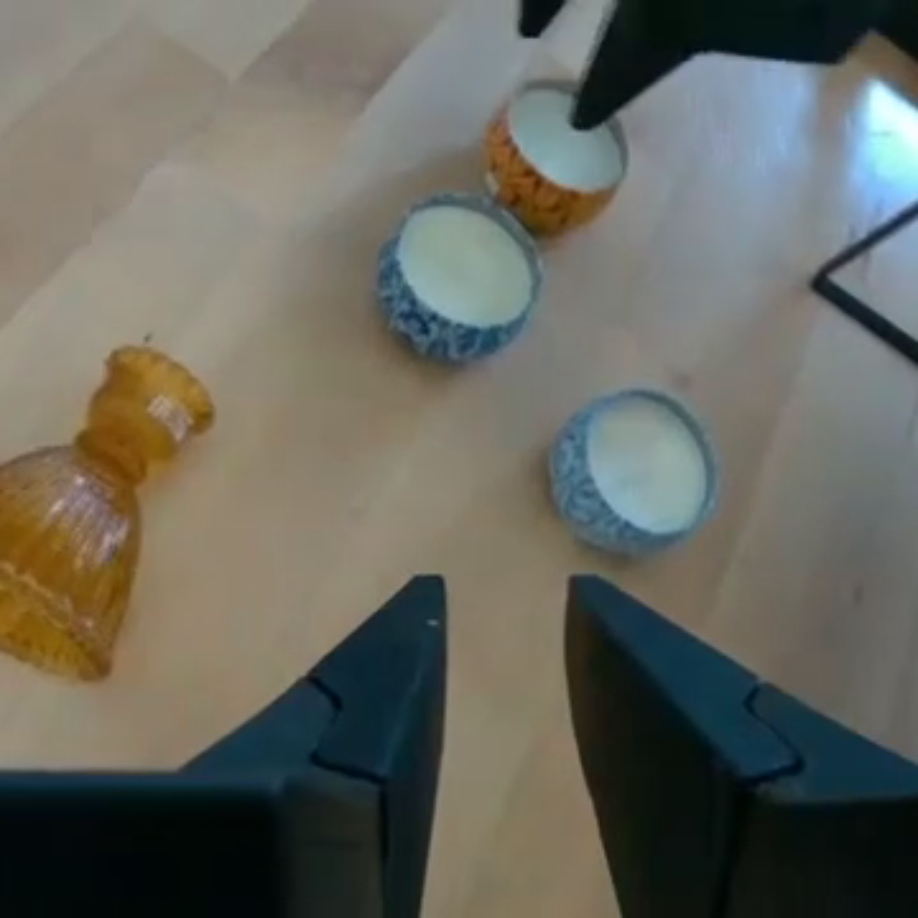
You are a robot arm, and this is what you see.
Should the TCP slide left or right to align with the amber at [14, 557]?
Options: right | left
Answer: left
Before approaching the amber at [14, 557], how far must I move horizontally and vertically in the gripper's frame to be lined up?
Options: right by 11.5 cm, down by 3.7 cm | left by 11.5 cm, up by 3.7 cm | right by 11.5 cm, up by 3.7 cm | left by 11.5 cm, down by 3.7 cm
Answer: left by 11.5 cm, down by 3.7 cm
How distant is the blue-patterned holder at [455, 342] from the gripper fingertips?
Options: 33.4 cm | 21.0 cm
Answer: 21.0 cm
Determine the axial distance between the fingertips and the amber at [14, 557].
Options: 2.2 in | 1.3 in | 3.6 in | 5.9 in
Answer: 3.6 in
